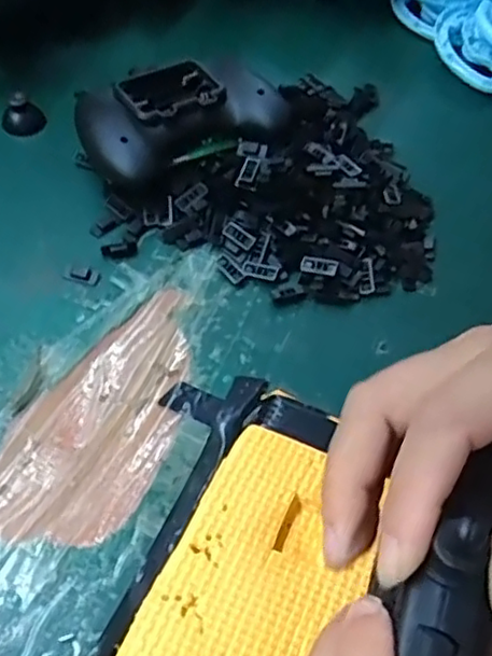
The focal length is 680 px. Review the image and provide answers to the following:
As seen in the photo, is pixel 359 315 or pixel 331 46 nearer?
pixel 359 315

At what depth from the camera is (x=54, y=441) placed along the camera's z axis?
0.316 m

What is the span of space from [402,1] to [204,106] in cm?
23.4

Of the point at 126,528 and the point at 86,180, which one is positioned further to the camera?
the point at 86,180

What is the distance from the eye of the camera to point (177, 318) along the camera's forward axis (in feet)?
1.187

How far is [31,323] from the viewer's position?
35.6 centimetres

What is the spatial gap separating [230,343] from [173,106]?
0.152m

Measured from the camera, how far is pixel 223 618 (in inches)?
10.00

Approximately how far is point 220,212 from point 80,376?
12.6cm

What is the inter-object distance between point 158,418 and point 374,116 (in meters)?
0.271

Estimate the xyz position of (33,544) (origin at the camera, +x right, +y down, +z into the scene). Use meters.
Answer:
(-0.089, 0.091, 0.284)

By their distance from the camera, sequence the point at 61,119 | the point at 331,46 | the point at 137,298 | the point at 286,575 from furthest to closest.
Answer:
the point at 331,46, the point at 61,119, the point at 137,298, the point at 286,575

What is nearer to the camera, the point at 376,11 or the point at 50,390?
the point at 50,390

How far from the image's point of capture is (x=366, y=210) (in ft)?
1.280

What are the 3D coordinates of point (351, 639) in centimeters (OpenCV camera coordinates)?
(2.6, 7.6, 16.4)

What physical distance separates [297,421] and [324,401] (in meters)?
0.035

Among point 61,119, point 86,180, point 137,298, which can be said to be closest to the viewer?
point 137,298

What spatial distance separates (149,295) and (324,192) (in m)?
0.116

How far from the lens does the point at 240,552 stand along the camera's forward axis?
27.0 centimetres

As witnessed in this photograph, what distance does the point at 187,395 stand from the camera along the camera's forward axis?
332mm

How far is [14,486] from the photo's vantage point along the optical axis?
0.301 meters

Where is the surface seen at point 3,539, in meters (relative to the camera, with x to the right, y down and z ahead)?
(-0.102, 0.089, 0.286)

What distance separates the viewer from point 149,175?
392mm
